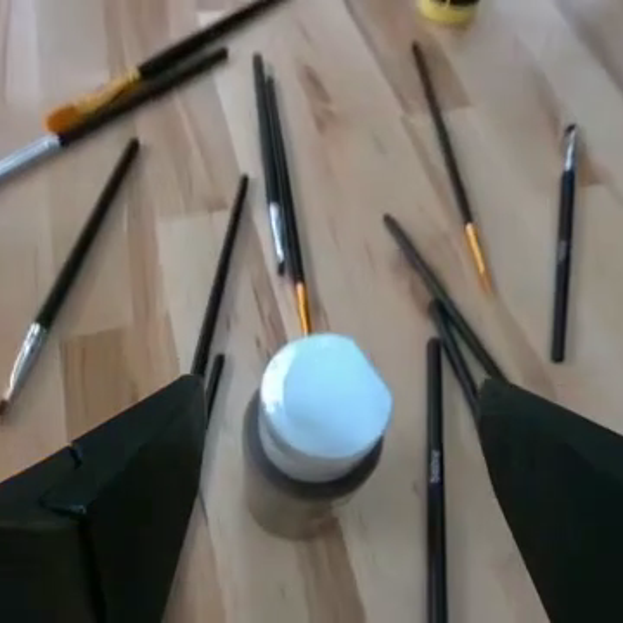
Q1. Tell me the gap between the fingertips and the white-capped dark bottle at (319, 424). Use m.
A1. I estimate 0.006m.

